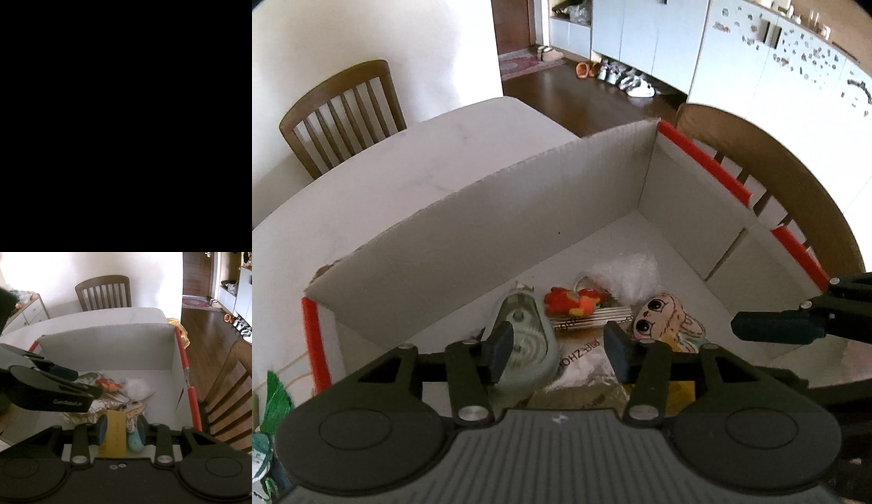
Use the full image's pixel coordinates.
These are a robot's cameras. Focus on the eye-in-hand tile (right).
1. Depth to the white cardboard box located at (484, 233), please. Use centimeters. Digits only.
19.1
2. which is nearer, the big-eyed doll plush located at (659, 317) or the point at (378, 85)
big-eyed doll plush located at (659, 317)
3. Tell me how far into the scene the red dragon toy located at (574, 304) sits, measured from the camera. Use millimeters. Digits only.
203
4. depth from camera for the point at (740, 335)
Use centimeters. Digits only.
14.3
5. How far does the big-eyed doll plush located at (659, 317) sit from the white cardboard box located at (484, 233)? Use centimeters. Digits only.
13.7
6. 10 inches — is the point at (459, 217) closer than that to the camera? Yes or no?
Yes
